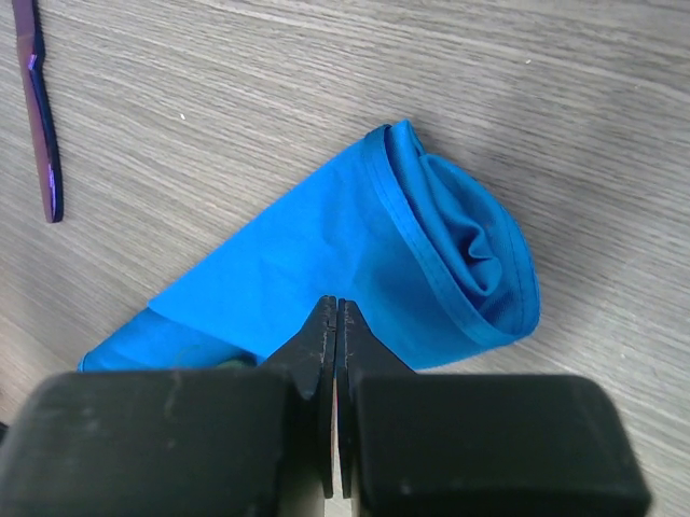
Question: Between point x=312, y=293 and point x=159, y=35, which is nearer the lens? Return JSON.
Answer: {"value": "point x=312, y=293"}

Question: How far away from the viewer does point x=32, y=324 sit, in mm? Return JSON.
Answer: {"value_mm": 326}

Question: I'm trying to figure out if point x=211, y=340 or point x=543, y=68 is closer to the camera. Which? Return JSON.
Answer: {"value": "point x=543, y=68"}

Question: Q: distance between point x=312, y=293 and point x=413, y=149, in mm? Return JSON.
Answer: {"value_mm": 69}

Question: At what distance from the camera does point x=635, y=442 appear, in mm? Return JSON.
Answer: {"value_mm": 153}

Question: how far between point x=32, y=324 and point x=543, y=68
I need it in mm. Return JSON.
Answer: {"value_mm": 380}

